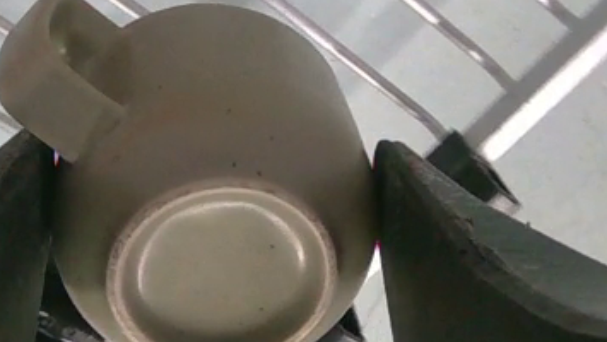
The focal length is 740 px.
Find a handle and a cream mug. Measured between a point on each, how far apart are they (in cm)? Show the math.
Handle: pixel (62, 108), depth ≈ 12.3 cm
Cream mug: pixel (212, 226), depth ≈ 11.7 cm
Gap in the image plane ≈ 3.1 cm
Depth gap = 12.3 − 11.7 = 0.6 cm
Total distance = √(gap in the image plane² + depth gap²) = √(3.1² + 0.6²) = 3.2 cm
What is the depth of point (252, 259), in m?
0.120
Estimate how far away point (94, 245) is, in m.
0.121
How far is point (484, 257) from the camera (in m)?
0.086
